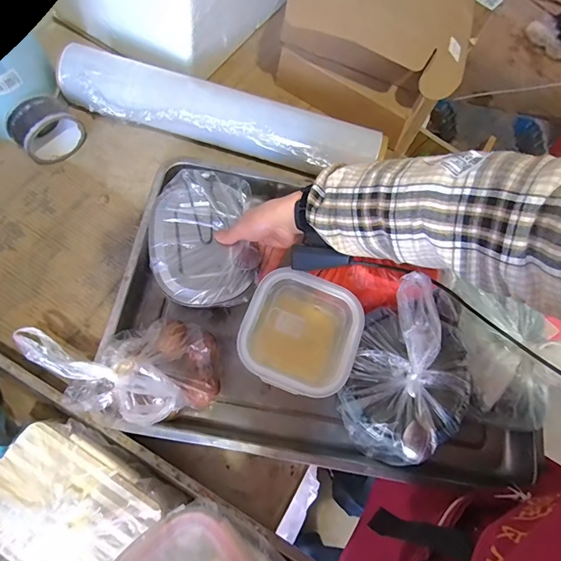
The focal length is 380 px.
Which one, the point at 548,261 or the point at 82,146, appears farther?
the point at 82,146

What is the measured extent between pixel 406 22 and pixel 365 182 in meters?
0.431

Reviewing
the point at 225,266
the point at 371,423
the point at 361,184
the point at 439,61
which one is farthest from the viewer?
the point at 439,61

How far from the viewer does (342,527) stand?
106.8 centimetres

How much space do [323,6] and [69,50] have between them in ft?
1.371

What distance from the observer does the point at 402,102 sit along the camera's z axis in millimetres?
683

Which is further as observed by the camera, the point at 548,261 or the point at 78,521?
the point at 78,521

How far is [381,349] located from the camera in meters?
0.470

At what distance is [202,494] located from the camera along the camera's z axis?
435 mm

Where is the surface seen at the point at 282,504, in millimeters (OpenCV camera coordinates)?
(3, 283, 486)

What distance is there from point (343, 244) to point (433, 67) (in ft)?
1.401

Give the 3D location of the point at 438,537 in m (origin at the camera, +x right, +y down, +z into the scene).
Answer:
(0.170, 0.275, 0.413)

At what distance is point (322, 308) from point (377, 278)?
78 millimetres

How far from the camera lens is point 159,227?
1.666 ft

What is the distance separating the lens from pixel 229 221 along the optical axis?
0.525m

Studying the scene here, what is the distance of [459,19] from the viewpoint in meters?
0.660

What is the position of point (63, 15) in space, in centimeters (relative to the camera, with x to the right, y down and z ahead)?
(-41.2, -50.3, 70.8)

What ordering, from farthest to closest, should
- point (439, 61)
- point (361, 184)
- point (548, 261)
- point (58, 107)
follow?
point (439, 61), point (58, 107), point (361, 184), point (548, 261)

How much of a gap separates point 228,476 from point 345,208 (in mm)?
361

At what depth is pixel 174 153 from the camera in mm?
626

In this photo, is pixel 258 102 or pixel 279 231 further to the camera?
pixel 258 102

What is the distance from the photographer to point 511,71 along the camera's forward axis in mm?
1903

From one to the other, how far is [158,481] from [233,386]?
13.8cm
